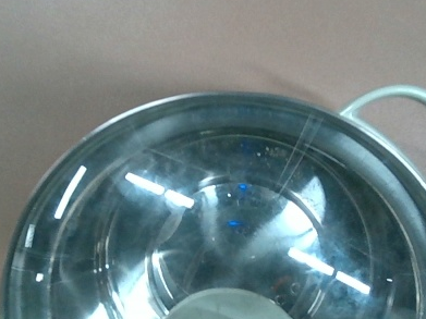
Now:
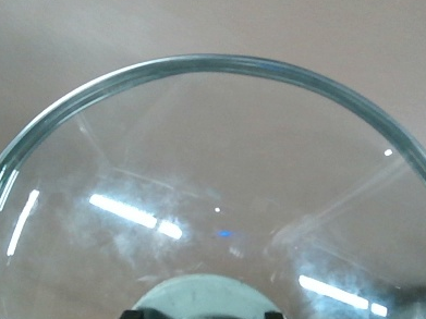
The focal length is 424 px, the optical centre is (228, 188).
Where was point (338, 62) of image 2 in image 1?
out of view
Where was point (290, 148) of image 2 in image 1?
out of view
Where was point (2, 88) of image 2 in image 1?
out of view
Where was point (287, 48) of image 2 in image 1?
out of view
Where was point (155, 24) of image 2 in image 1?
out of view
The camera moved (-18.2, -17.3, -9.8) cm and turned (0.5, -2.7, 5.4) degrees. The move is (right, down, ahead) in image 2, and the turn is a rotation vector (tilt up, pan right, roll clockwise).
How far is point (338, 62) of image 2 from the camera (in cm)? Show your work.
Same point in image 1: out of view, so can't triangulate
Depth by eye ~ 39.8 cm
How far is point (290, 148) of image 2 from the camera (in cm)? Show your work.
Same point in image 1: out of view, so can't triangulate
Depth by eye ~ 39.0 cm
